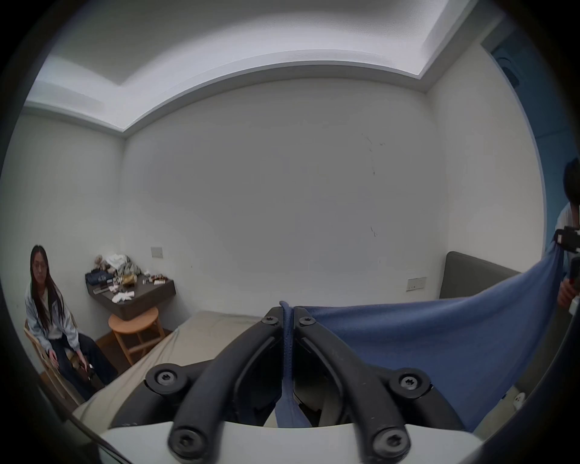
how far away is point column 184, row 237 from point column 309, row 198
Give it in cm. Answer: ~102.6 centimeters.
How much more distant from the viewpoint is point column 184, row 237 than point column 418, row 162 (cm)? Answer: ~28.4 centimeters.
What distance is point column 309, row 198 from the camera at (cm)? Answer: ~107.9 centimeters.
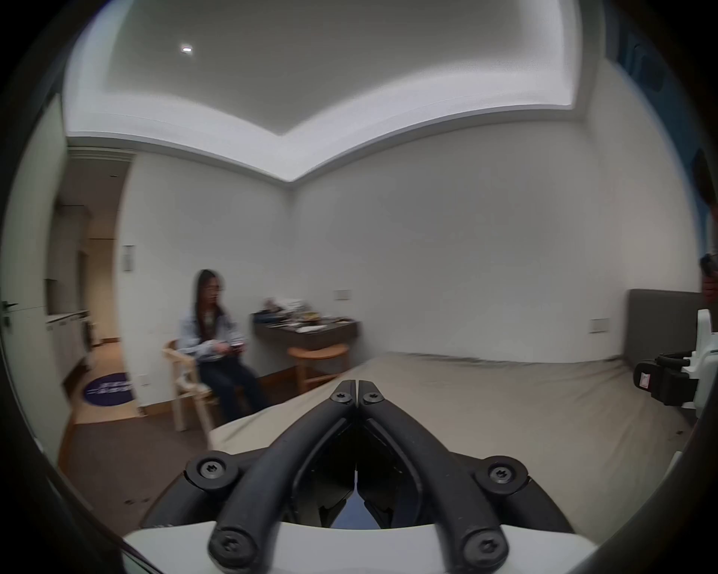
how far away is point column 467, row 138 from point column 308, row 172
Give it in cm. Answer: ~168.8 centimeters.
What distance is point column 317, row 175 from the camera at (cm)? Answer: ~221.5 centimeters.
